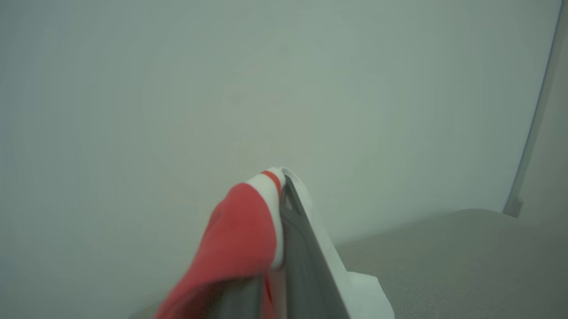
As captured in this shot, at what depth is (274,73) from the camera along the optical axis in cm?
36.8

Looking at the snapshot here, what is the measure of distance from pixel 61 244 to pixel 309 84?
1.657 feet

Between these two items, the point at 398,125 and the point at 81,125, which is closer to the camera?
the point at 81,125

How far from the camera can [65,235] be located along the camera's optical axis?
0.346 meters

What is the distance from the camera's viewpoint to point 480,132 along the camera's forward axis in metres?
0.593

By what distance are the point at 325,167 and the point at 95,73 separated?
411 millimetres

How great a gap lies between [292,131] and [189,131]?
18.1 cm

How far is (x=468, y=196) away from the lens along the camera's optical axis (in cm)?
67.7

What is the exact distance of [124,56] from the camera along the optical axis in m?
0.297

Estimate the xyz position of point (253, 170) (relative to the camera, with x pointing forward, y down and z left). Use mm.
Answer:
(422, -11, 59)

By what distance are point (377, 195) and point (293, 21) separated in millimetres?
414

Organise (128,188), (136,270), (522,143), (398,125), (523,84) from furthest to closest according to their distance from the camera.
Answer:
(522,143) → (523,84) → (398,125) → (136,270) → (128,188)

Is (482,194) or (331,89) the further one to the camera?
(482,194)

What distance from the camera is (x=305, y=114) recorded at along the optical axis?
413mm

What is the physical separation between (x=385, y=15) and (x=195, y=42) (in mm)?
333

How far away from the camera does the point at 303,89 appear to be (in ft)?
1.293

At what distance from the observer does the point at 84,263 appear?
0.371 metres

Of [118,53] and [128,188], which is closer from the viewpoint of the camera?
[118,53]

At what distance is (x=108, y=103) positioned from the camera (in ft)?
1.012

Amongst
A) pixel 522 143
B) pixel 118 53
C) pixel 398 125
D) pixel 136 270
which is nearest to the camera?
pixel 118 53

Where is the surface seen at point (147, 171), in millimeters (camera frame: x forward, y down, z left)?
(359, -8, 226)

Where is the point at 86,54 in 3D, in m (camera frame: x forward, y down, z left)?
(0.280, -0.164, 0.266)

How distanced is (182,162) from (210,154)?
48mm
